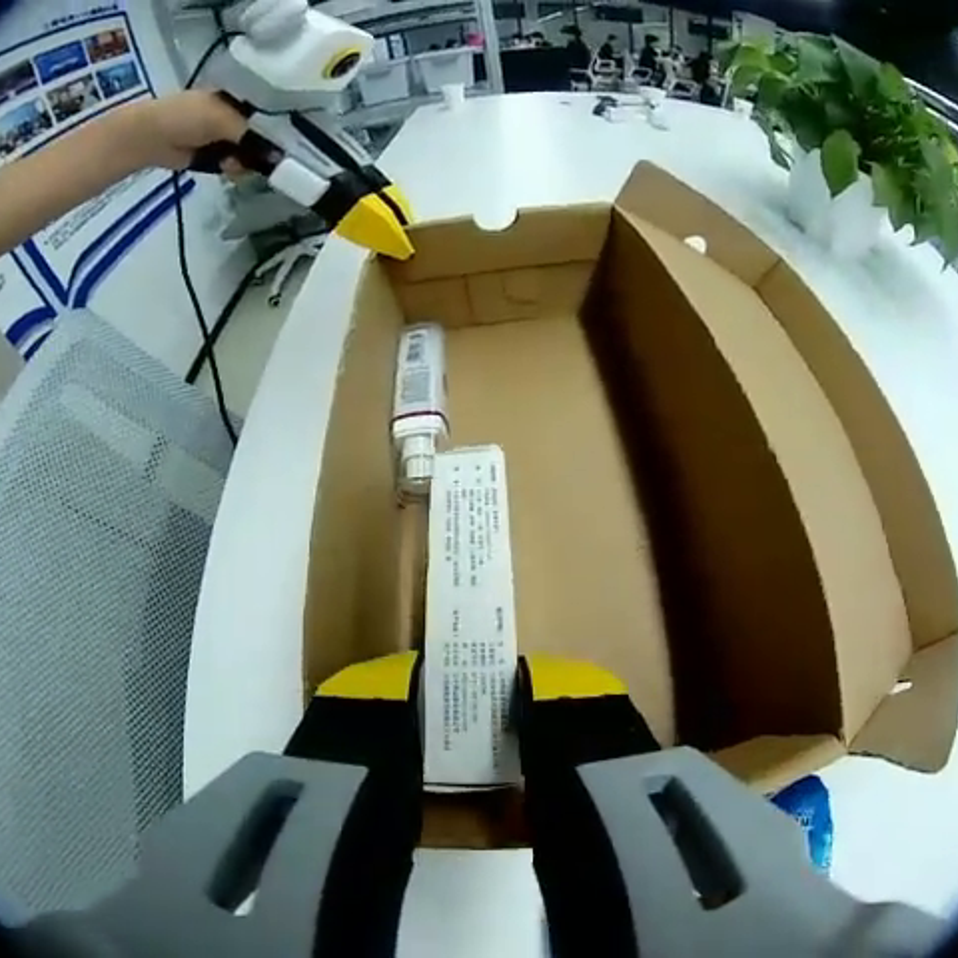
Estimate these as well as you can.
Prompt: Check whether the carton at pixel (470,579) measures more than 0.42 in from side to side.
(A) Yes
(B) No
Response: (A)

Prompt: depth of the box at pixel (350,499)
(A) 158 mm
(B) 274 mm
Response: (A)

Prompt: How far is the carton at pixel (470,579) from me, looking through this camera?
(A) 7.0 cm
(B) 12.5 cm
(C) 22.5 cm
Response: (B)

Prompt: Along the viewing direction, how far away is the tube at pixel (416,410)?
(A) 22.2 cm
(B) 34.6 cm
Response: (A)

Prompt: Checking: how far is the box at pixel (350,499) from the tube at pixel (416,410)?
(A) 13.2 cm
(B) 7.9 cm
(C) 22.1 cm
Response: (B)

